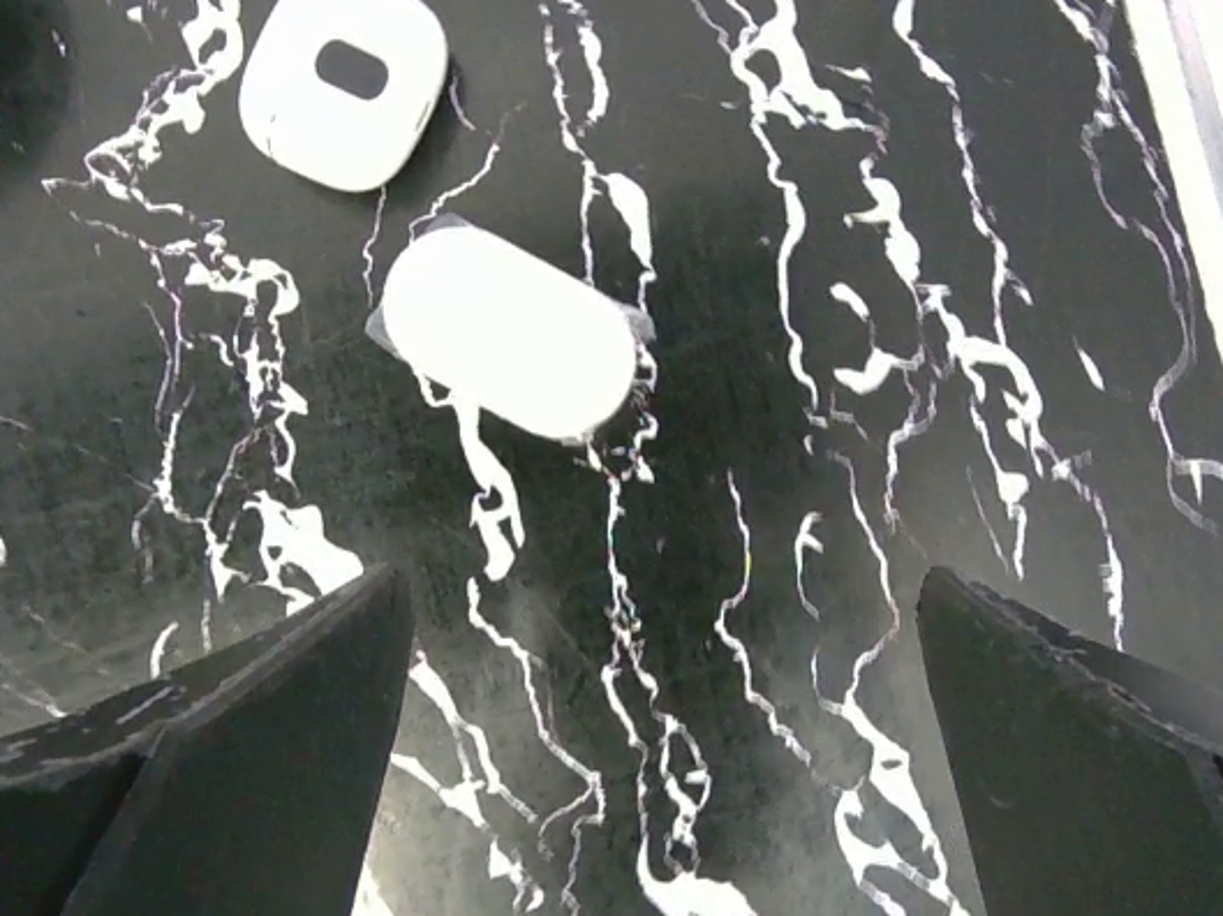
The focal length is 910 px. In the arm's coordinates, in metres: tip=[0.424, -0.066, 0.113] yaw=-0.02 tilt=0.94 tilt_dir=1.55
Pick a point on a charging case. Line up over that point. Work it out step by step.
Charging case: at (347, 63)
Going straight down, the gripper lands at: (664, 562)
Error right in the image ≈ -0.078 m
Error up in the image ≈ 0.125 m
Image right, in the arm's axes = (cos(yaw), sin(yaw)) = (cos(-0.02), sin(-0.02)) = (1.000, -0.020)
Image up, in the arm's axes = (-sin(yaw), cos(yaw)) = (0.020, 1.000)
Move = error right × image right + error up × image up = -0.078 × (1.000, -0.020) + 0.125 × (0.020, 1.000) = (-0.075, 0.127) m
Target = tip + move = (0.424, -0.066) + (-0.075, 0.127) = (0.349, 0.061) m
Distance to move = √((-0.075)² + 0.127²) = 0.147 m
Lined up to begin with (within 0.02 m)? 0.147 ≥ 0.02, so no
